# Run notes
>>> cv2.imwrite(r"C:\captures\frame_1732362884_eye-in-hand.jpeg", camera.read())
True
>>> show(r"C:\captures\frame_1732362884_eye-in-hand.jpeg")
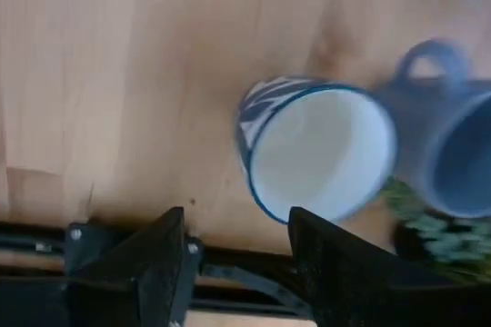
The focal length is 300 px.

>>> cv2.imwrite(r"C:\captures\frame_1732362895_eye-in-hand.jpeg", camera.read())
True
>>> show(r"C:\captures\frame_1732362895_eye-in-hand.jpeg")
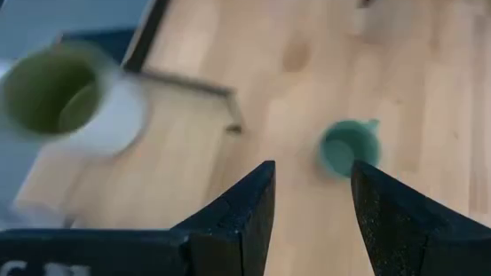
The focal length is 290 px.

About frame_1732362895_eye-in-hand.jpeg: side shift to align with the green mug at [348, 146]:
9.9cm right
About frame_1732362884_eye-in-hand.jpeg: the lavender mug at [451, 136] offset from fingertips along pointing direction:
8.6cm
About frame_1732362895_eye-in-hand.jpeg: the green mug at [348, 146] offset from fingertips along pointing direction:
36.7cm
